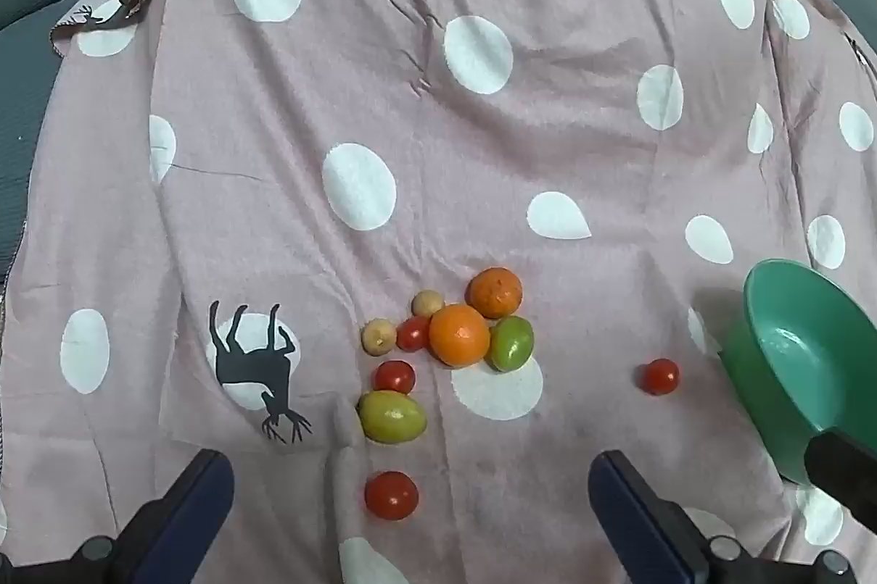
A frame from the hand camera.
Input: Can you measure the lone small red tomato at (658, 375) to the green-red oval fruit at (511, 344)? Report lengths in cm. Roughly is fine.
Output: 12 centimetres
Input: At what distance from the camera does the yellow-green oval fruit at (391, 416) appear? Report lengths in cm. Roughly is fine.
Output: 28 centimetres
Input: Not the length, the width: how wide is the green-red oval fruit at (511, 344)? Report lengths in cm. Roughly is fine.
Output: 3 centimetres
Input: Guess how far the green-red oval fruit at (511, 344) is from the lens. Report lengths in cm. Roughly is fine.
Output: 31 centimetres
